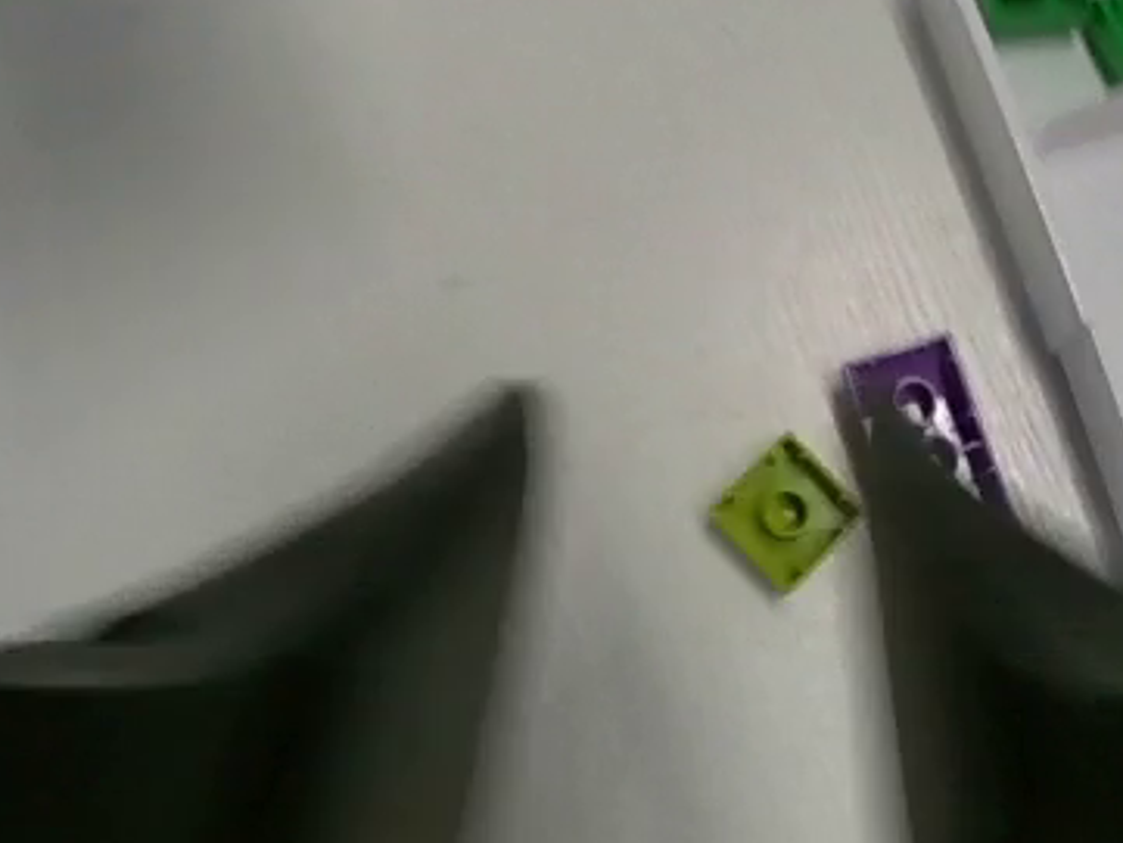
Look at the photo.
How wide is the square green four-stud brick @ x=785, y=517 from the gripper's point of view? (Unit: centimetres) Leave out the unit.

3.4

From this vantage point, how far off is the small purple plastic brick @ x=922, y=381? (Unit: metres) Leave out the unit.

0.345

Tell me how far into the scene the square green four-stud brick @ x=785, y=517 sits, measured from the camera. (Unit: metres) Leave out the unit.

0.345

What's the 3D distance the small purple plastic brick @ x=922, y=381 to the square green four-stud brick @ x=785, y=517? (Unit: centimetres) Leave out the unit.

5.5

